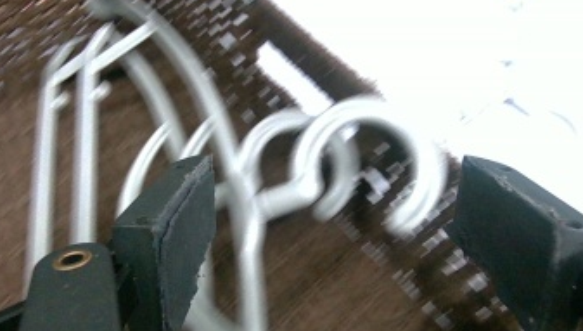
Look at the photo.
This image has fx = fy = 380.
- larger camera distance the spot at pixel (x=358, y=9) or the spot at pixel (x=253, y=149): spot at pixel (x=358, y=9)
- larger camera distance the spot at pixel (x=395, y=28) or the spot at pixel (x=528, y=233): spot at pixel (x=395, y=28)
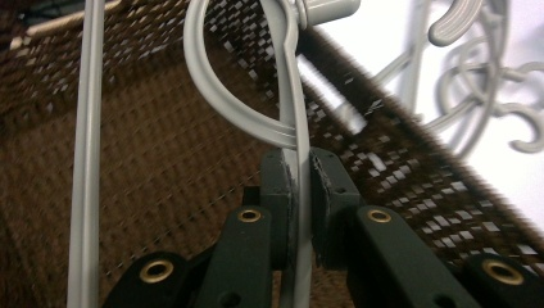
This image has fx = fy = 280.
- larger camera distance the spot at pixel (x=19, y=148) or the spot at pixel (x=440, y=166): spot at pixel (x=19, y=148)
